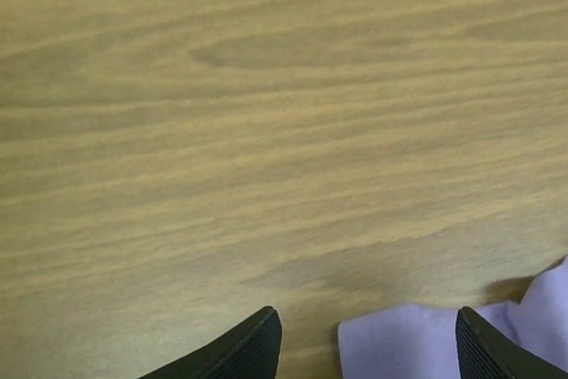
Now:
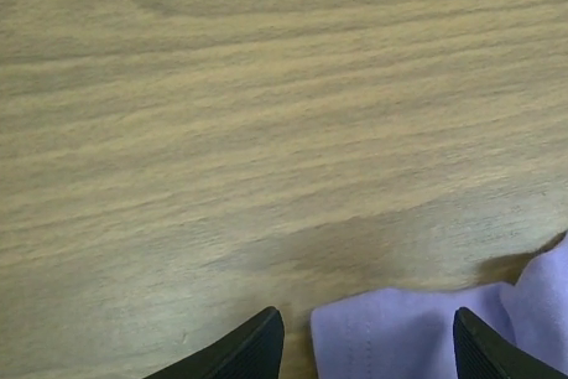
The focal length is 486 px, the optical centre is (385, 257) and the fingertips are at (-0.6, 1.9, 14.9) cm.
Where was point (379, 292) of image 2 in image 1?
[399, 308]
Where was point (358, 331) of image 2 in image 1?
[381, 342]
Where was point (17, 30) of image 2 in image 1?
[88, 77]
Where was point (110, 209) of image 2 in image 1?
[160, 232]
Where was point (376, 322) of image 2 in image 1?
[398, 335]
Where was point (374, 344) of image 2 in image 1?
[396, 354]
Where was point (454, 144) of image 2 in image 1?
[464, 179]
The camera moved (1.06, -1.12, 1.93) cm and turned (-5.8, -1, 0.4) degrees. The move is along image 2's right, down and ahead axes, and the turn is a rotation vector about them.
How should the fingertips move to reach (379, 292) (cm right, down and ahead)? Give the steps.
In image 1: (399, 308)
Lens distortion: small
Without the rotation = (399, 308) rotated by (5.8, 1, -0.4) degrees = (408, 259)
Shift in y = 259 - 292 = -33 px
Pixels from centre = 259 - 257 = 2 px
Depth = (focal length · move down - pixels from centre · move ahead) / shift = (486 · (-1.12) - 2 · 1.93) / (-33) = (-544.32 - 3.86) / (-33) = -548.18 / (-33) = 16.6 cm
Right of the camera = (x - centre x) · depth / focal length = (379 - 385) · 16.6 / 486 = -0.2 cm
Down from the camera = (y - centre y) · depth / focal length = (292 - 257) · 16.6 / 486 = 1.2 cm
Offset = (right, down, depth) - fingertips = (-0.2, 1.2, 16.6) - (-0.6, 1.9, 14.9) = (0.4, -0.7, 1.7) cm
Is that point where the fingertips would close? no
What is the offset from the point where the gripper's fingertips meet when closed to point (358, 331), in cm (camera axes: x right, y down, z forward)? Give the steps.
In image 1: (381, 342)
Lens distortion: small
Without the rotation = (381, 342) rotated by (5.8, 1, -0.4) degrees = (390, 292)
Shift in y = 292 - 331 = -39 px
Pixels from centre = 292 - 257 = 35 px
Depth = (focal length · move down - pixels from centre · move ahead) / shift = (486 · (-1.12) - 35 · 1.93) / (-39) = (-544.32 - 67.55) / (-39) = -611.87 / (-39) = 15.7 cm
Right of the camera = (x - centre x) · depth / focal length = (358 - 385) · 15.7 / 486 = -0.9 cm
Down from the camera = (y - centre y) · depth / focal length = (331 - 257) · 15.7 / 486 = 2.4 cm
Offset = (right, down, depth) - fingertips = (-0.9, 2.4, 15.7) - (-0.6, 1.9, 14.9) = (-0.3, 0.5, 0.8) cm
Is that point where the fingertips would close? yes
